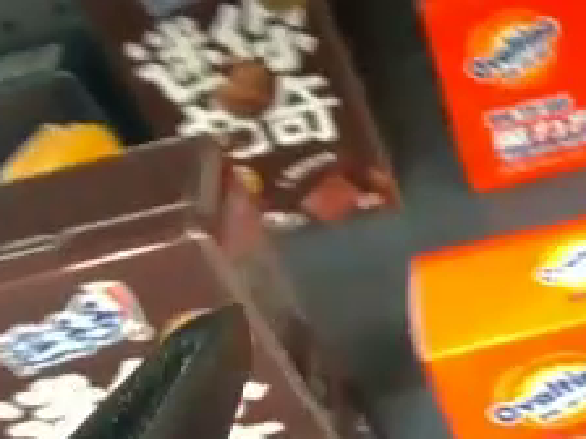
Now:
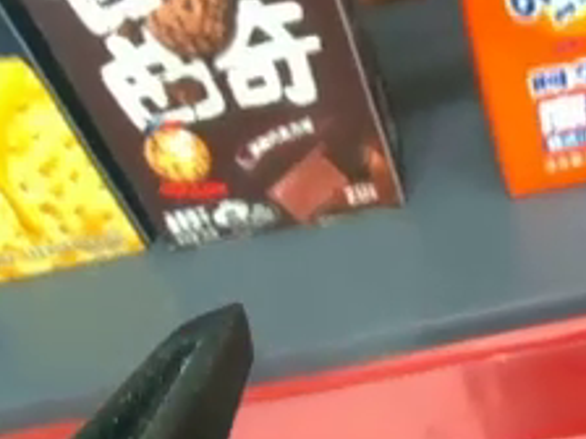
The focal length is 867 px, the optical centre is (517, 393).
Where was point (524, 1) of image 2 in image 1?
[508, 412]
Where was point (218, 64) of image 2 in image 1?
out of view
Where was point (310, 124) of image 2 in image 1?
out of view
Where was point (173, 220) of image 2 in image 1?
out of view
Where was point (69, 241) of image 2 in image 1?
out of view
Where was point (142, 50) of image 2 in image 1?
out of view
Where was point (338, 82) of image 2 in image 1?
out of view
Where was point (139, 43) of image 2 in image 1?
out of view
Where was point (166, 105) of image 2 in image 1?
out of view
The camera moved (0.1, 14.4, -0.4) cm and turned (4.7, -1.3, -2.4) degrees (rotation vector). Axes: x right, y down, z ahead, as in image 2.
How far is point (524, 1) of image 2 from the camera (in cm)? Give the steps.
Same point in image 1: (508, 412)
Lens distortion: small
Corrected for the turn = (508, 412) rotated by (-4.7, 1.3, 2.4) degrees = (525, 483)
Shift in y = 483 - 1 = 482 px
Pixels from centre = 483 - 393 = 90 px
Depth = (focal length * move down - pixels from centre * move ahead) / shift = (867 * 14.4 - 90 * (-0.4)) / 482 = (12484.8 - (-36)) / 482 = 12520.8 / 482 = 26.0 cm
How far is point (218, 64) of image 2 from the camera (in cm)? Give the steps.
Same point in image 1: out of view, so can't triangulate
Depth by eye ≈ 26.7 cm
